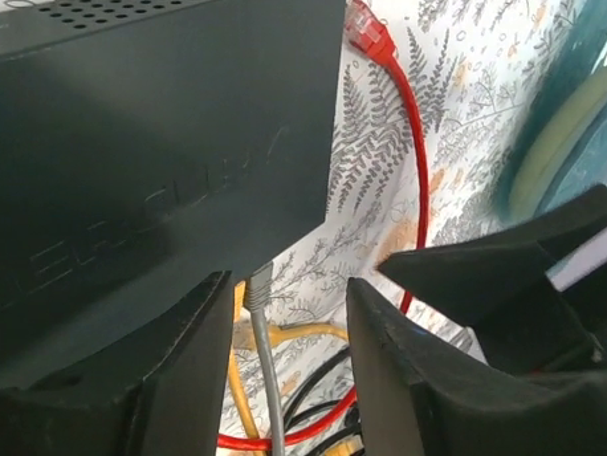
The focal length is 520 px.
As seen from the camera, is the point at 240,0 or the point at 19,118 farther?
the point at 240,0

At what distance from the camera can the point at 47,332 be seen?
130 mm

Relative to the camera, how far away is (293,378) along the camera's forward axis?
339 mm

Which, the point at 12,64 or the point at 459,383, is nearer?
the point at 459,383

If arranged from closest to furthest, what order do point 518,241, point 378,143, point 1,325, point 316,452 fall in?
point 1,325 → point 518,241 → point 378,143 → point 316,452

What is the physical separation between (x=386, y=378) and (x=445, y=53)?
9.69 inches

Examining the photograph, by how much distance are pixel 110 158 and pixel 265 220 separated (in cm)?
7.1

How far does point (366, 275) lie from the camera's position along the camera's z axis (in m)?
0.351

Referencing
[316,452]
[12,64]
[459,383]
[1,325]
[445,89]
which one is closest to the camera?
[459,383]

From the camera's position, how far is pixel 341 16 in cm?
16.0

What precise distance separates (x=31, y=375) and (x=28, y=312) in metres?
0.021

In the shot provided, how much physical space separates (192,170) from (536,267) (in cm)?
18.7

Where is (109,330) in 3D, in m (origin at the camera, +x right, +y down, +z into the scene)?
(-0.055, 0.029, 0.147)

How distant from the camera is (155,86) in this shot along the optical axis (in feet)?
0.395

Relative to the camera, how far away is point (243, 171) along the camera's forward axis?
0.160 meters

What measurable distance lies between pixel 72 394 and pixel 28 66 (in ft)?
0.211

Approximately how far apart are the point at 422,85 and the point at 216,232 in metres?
0.170

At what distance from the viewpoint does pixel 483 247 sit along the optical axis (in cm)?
25.0

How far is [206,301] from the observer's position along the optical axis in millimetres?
115

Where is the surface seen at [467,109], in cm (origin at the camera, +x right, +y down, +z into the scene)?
(11.0, -8.0, 35.2)

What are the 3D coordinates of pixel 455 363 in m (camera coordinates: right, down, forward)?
(0.024, 0.022, 0.083)

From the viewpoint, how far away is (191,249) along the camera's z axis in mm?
159

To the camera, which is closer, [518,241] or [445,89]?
[518,241]
